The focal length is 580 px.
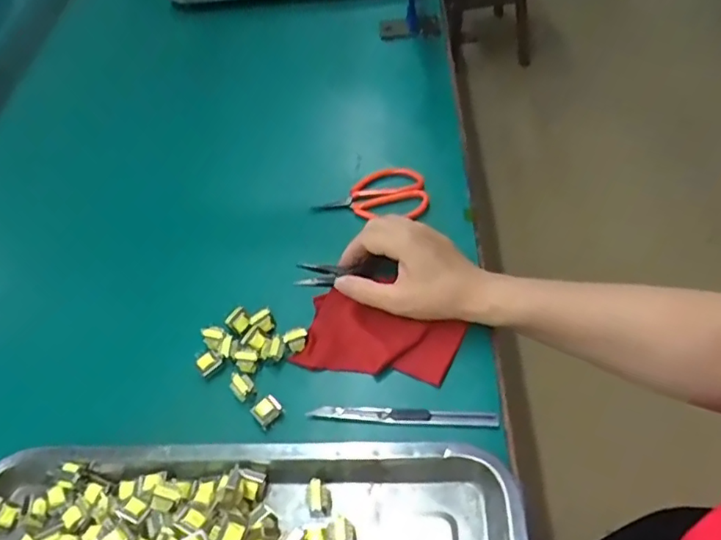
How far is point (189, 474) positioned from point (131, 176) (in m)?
0.513

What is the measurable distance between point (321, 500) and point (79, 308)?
23.79 inches

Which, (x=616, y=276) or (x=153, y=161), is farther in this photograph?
(x=616, y=276)

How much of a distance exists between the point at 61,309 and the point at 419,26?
25.09 inches

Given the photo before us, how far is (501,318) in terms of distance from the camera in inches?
17.75

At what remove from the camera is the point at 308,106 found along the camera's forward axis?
0.761 metres

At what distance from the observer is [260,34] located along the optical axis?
0.819 m

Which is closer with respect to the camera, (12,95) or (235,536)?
(235,536)

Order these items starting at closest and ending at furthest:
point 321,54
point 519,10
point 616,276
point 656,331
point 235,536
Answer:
point 235,536
point 656,331
point 321,54
point 519,10
point 616,276

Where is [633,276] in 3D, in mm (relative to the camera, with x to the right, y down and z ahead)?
(1115, 29, 2375)

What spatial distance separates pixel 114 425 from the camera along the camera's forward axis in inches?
34.19

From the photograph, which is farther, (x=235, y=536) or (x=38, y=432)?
(x=38, y=432)

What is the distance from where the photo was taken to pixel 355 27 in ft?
2.551

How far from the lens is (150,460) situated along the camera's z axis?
417 mm

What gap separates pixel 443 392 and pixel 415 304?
72 mm

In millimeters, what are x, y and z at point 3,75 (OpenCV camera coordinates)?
(-486, -264, 791)

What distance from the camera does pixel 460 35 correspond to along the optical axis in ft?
6.188

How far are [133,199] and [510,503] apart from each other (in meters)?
0.656

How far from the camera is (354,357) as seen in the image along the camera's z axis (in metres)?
0.476

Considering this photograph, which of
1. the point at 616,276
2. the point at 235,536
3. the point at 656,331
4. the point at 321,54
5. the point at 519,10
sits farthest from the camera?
the point at 616,276

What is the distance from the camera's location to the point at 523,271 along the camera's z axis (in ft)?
7.433

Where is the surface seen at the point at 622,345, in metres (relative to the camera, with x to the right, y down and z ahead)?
(0.195, 0.056, 0.432)

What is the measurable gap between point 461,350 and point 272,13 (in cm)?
61.4
